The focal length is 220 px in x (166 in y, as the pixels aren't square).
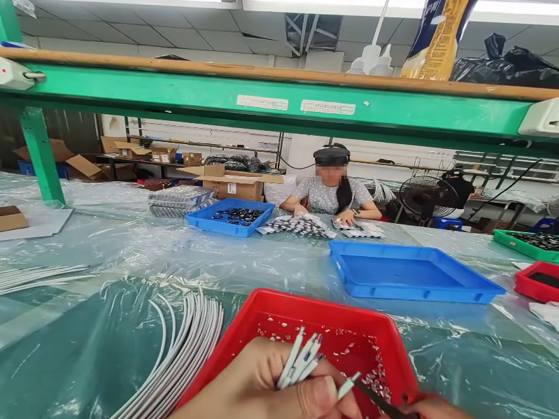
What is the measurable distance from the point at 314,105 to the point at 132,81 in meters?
0.278

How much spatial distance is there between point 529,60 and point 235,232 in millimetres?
800

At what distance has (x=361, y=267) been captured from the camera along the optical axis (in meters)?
0.648

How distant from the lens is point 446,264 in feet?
2.149

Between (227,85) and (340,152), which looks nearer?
(227,85)

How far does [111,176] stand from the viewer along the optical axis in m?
3.175

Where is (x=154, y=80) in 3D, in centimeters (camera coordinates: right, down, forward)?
(-18.4, -25.4, 32.6)

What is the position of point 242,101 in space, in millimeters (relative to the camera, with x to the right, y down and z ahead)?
(-52, -210, 316)

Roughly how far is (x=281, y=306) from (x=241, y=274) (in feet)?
0.525

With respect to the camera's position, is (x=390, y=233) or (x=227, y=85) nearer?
(x=227, y=85)

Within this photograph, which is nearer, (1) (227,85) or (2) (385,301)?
(1) (227,85)

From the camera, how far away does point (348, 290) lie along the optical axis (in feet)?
1.672

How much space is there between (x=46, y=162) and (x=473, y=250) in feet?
5.354

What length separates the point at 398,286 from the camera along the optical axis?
1.584 ft

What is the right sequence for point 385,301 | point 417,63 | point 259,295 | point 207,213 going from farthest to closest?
point 207,213 → point 385,301 → point 259,295 → point 417,63

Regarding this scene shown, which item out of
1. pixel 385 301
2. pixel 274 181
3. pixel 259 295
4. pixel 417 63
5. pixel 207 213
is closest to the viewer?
pixel 417 63

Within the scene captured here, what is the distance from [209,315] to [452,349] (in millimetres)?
429

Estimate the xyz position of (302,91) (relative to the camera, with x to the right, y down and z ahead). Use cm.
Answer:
(3.3, -21.9, 29.9)

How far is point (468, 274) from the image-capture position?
577mm

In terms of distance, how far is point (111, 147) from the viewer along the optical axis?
305.3cm

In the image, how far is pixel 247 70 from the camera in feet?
0.941

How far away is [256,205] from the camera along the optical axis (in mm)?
1086

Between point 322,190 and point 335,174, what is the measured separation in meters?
0.184
